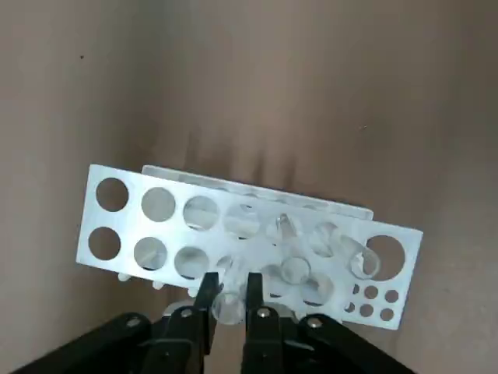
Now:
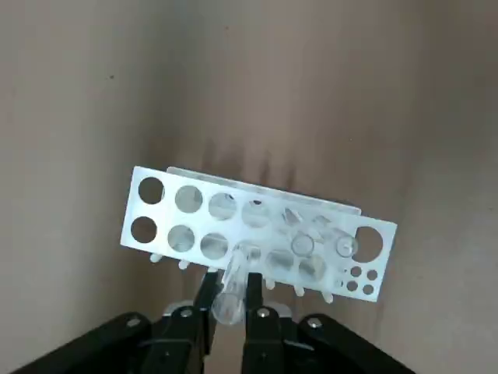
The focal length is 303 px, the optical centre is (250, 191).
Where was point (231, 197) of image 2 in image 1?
[213, 201]
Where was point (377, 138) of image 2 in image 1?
[391, 126]
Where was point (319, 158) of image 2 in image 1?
[322, 152]
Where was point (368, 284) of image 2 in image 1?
[386, 308]
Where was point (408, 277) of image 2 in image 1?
[431, 291]
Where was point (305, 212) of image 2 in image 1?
[306, 217]
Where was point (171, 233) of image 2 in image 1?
[138, 247]
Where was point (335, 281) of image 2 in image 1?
[345, 305]
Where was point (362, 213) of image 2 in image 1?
[376, 217]
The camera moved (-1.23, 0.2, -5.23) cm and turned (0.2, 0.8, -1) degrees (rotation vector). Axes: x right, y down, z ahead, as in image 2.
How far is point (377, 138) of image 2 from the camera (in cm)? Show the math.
In image 1: (391, 126)
Lens distortion: small
Corrected for the turn = (391, 126) rotated by (-0.2, -0.8, 1) degrees = (387, 130)
Shift in x = 387 - 377 = 10 px
Pixels from centre = 387 - 250 = 137 px
Depth = (focal length · move right - pixels from centre · move ahead) / shift = (303 · (-1.23) - 137 · (-5.23)) / 10 = (-372.69 - (-716.51)) / 10 = 343.82 / 10 = 34.4 cm
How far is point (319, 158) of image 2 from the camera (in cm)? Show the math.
In image 1: (322, 152)
Lens distortion: small
Corrected for the turn = (322, 152) rotated by (-0.2, -0.8, 1) degrees = (318, 154)
Shift in y = 154 - 158 = -4 px, too small to triangulate
Estimated depth ≈ 34.0 cm
